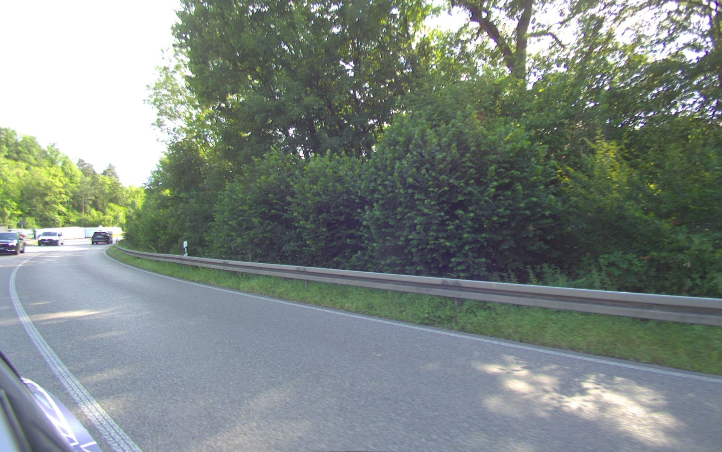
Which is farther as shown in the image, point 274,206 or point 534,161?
point 274,206

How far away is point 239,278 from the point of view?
11.2m

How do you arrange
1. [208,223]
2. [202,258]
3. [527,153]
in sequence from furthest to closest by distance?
[208,223]
[202,258]
[527,153]

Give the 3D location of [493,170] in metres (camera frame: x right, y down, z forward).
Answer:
(3.46, -1.33, 9.39)

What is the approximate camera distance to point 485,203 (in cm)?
851

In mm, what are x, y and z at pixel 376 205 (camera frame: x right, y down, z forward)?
(498, -448, 8906)

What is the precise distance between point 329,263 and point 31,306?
6.97 meters

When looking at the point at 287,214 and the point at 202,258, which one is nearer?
the point at 287,214

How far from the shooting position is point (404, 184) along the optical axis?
879 centimetres

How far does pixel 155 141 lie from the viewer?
34669mm

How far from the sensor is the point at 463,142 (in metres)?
8.91

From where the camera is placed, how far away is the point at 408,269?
898 cm

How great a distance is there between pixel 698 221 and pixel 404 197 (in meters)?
5.60

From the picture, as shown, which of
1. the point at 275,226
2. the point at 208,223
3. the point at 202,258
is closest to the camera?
the point at 275,226

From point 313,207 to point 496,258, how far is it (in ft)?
16.8

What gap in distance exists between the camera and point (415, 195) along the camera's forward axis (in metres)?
8.61

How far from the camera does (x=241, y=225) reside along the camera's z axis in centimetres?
1320

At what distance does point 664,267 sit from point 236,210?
462 inches

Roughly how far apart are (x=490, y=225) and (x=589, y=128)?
6410 millimetres

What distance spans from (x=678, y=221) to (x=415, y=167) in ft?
16.5

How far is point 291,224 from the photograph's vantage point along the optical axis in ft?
43.4

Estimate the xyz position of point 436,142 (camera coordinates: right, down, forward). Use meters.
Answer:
(1.81, -1.76, 8.31)
